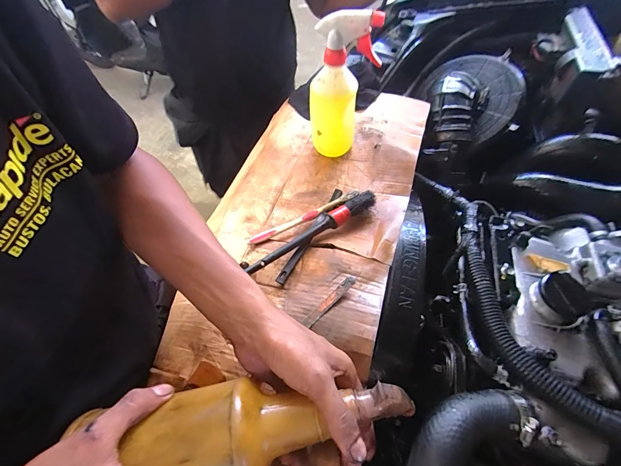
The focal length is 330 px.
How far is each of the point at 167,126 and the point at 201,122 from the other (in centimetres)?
11.0

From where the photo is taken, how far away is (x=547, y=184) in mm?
603

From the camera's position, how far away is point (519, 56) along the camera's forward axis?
78.5cm

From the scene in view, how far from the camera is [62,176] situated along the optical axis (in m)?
0.258

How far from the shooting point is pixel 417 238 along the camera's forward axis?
46.3cm

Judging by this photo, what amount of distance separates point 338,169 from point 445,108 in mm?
250

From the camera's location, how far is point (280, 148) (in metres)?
0.601

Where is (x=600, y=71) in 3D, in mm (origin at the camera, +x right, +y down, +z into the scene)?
(527, -293, 593)

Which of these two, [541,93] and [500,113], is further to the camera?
[541,93]

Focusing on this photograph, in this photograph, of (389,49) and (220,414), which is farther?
(389,49)

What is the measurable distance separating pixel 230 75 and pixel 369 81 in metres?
0.428

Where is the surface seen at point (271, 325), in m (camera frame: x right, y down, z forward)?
(-0.035, 0.082, 0.290)

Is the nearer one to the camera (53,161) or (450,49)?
(53,161)

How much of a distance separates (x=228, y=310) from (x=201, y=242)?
77mm

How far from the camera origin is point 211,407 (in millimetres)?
273

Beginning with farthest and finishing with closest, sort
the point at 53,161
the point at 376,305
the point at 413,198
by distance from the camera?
the point at 413,198 → the point at 376,305 → the point at 53,161

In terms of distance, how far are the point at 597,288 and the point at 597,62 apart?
448 mm

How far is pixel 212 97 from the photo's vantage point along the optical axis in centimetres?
95.2

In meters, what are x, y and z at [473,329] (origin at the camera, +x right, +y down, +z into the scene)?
(0.209, 0.124, 0.418)

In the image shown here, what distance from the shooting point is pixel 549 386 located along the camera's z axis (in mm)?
350

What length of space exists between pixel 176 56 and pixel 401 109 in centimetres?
61.0

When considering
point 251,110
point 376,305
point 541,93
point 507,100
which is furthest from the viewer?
point 251,110

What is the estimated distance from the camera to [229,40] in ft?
2.588
